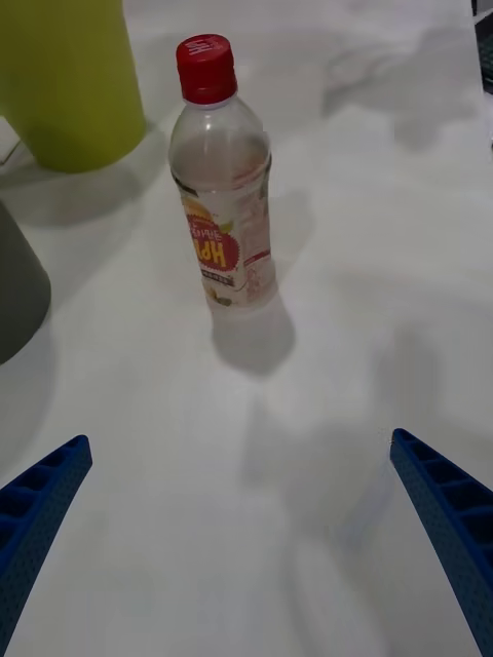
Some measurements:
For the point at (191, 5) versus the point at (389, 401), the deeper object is the point at (191, 5).
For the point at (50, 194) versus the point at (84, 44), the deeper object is the point at (50, 194).
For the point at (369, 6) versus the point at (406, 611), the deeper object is the point at (369, 6).
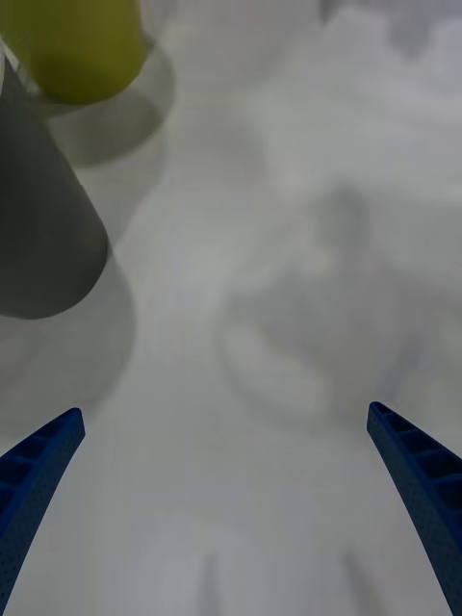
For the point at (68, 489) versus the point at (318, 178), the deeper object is the point at (318, 178).
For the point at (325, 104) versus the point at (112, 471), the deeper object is the point at (325, 104).
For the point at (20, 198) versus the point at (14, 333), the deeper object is the point at (14, 333).
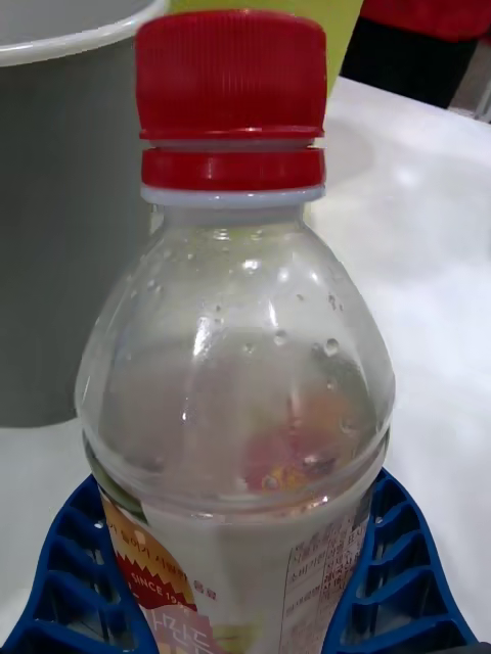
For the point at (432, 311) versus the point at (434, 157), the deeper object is the point at (434, 157).
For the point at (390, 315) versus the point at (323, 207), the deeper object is the point at (323, 207).
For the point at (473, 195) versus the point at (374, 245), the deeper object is the point at (473, 195).
